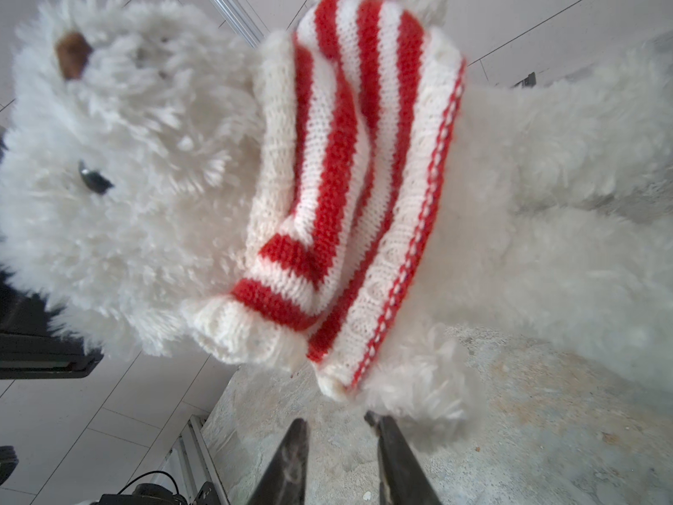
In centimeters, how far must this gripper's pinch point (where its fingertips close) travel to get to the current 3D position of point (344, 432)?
27.4

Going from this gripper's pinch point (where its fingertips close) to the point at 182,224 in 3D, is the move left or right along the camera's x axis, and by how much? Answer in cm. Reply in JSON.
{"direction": "left", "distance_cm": 4.4}

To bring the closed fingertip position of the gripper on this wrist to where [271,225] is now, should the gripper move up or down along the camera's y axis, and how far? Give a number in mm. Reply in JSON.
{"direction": "up", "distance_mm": 64}

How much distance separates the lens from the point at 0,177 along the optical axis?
3.28 inches

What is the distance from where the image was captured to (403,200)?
3.60 inches

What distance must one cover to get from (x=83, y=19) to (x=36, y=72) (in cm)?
1.7

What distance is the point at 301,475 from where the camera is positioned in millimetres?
71

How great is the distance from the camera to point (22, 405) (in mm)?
469

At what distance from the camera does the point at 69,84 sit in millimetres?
72

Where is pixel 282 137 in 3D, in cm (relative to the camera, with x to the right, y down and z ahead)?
(-1.6, -3.1, 8.5)

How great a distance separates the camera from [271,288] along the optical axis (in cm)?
7.6

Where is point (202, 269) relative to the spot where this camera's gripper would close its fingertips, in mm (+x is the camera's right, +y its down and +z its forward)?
(-40, -52, -4)

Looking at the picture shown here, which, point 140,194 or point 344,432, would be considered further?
point 344,432

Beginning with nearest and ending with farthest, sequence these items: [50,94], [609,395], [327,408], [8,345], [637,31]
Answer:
[50,94]
[8,345]
[609,395]
[327,408]
[637,31]

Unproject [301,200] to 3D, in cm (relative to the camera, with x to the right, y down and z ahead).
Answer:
(-1.1, -1.4, 8.7)

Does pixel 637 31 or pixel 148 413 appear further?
pixel 148 413

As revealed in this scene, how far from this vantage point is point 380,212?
0.10m

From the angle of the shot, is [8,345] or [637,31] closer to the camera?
[8,345]

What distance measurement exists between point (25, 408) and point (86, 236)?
2.150 ft

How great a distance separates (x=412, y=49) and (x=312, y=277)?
7.5cm

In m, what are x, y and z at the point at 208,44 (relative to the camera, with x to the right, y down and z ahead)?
(-0.035, -0.053, 0.081)

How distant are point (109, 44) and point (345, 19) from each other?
0.228 ft

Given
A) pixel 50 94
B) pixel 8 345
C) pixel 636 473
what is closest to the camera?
pixel 50 94

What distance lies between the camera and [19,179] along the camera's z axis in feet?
0.27

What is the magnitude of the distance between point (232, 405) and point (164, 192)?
555 millimetres

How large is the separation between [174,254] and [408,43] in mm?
96

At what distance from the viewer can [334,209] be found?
0.09m
